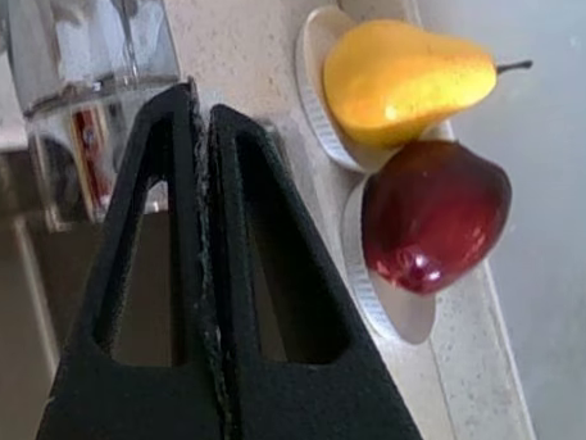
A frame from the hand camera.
Q: Estimate depth: pixel (372,140). (Unit: cm) Number only.
A: 49.3
Q: camera to pixel (32,22) distance pls
(Unit: cm) Number only.
A: 21.1
Q: Depth reading at pixel (516,393)? (Unit: cm) Number only.
A: 56.0
Q: what's the real distance pixel (485,30) to pixel (254,69)
(Unit: cm) Number only.
A: 17.1
Q: closer to camera: pixel (217,54) or pixel (485,30)?
A: pixel (217,54)
